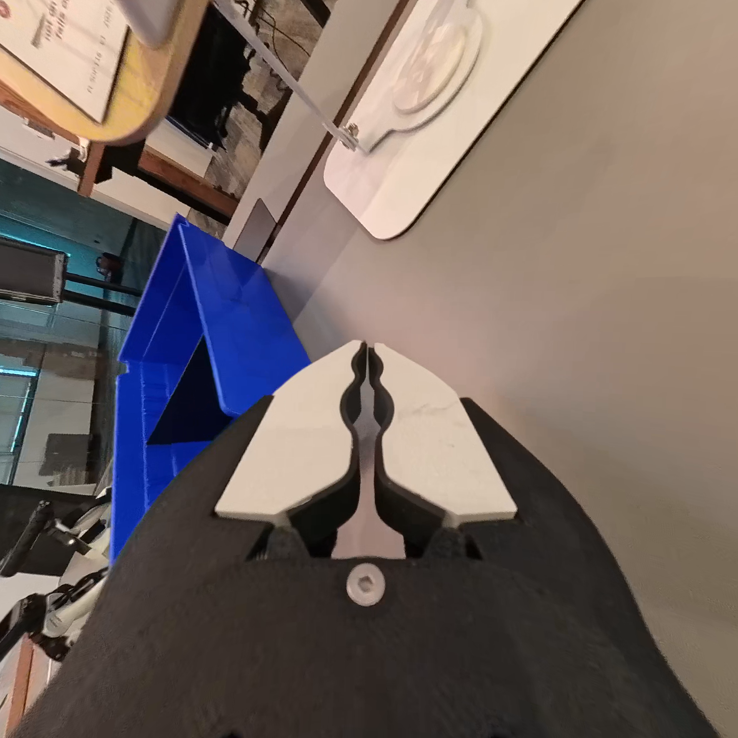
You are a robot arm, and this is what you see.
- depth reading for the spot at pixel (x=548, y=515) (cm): 6
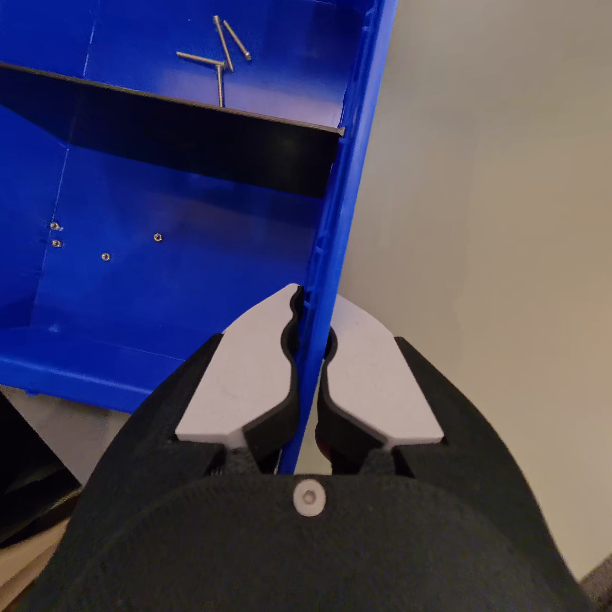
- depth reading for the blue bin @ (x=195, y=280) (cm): 19
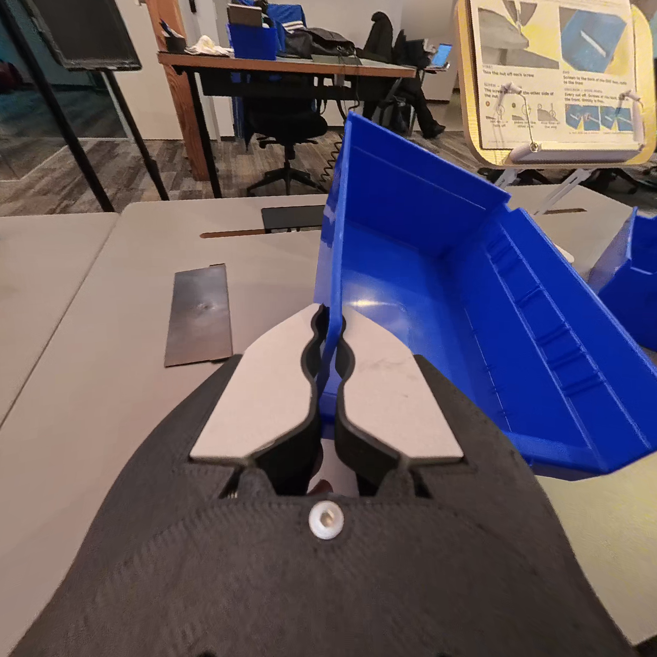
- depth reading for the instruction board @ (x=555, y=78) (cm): 39
